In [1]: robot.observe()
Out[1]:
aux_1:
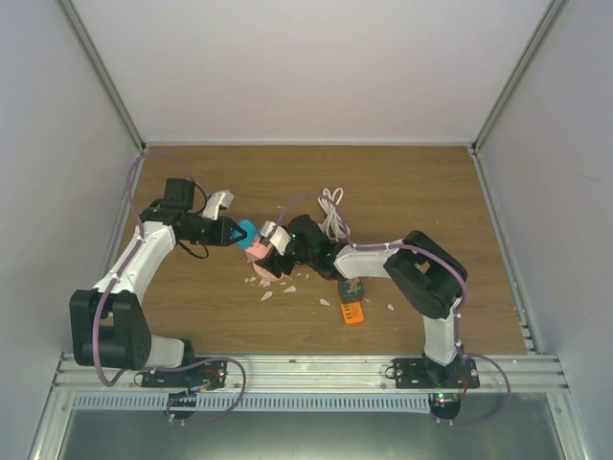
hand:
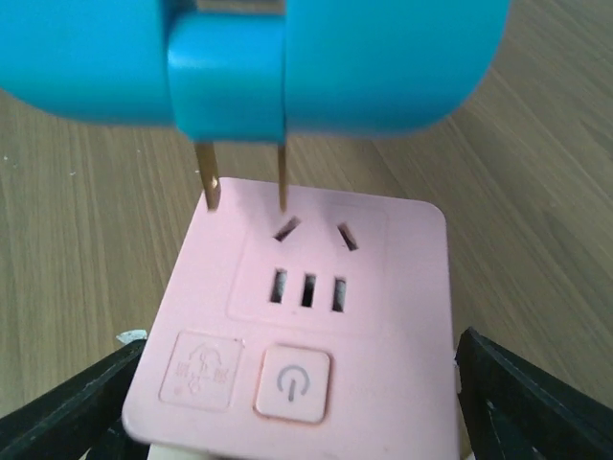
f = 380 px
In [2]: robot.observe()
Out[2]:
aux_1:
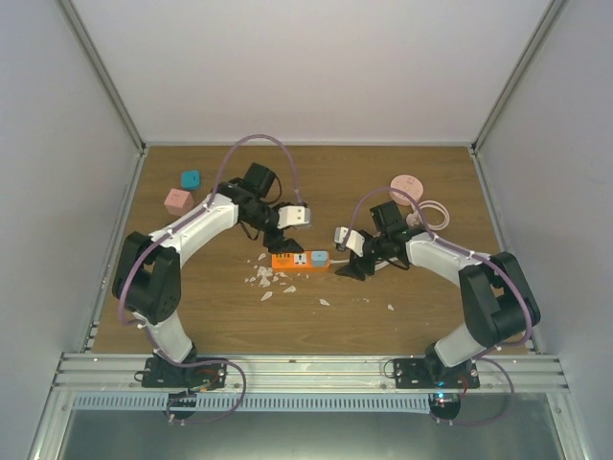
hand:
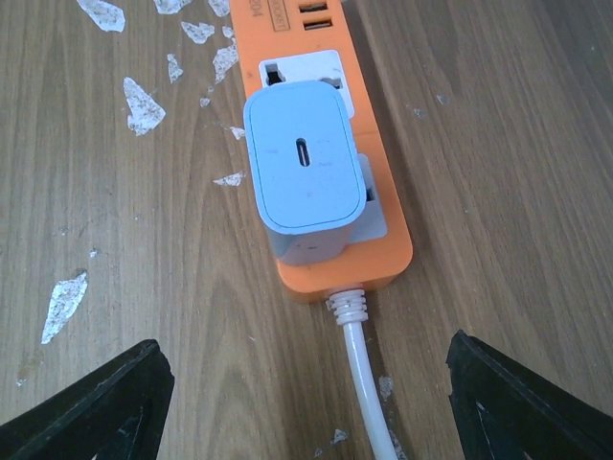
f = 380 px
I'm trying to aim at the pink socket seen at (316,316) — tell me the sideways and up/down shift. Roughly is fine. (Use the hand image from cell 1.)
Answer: 0 in right and 1 in up to line up with the pink socket seen at (316,316).
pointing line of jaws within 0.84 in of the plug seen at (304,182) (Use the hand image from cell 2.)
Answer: No
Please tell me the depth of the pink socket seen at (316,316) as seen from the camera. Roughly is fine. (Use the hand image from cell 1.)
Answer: 3 in from the camera.
